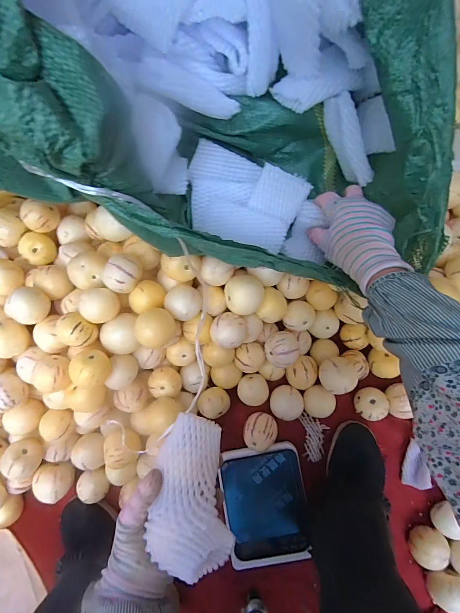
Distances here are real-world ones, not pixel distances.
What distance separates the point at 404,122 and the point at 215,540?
41.5 centimetres

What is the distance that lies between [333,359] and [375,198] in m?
0.248

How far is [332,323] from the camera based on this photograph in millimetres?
548

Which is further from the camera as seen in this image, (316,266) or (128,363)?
(128,363)

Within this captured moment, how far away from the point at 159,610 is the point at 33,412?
0.339 m

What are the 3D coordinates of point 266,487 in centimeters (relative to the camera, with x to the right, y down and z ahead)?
(5.7, 28.7, 49.6)

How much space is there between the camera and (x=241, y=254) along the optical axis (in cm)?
33.8

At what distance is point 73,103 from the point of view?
0.658ft

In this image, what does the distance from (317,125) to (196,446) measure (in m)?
0.422

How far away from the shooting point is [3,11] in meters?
0.175

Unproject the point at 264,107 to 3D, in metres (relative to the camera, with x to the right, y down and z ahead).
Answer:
(0.043, -0.248, 0.390)

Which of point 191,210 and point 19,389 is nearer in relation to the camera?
point 191,210

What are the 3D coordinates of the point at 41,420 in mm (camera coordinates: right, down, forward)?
(-295, 178, 488)

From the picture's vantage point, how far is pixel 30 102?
17.9cm

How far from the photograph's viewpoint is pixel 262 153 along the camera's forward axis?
43.9 cm

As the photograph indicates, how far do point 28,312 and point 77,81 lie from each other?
1.175 feet

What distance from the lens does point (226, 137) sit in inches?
15.82

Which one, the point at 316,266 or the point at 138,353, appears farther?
the point at 138,353

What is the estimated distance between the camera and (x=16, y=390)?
46.3 centimetres

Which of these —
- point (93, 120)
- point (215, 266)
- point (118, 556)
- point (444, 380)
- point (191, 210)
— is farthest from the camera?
point (215, 266)

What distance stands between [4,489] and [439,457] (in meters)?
0.606

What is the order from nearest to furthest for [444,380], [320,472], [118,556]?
[444,380] → [118,556] → [320,472]

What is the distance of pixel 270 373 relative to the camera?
0.535m
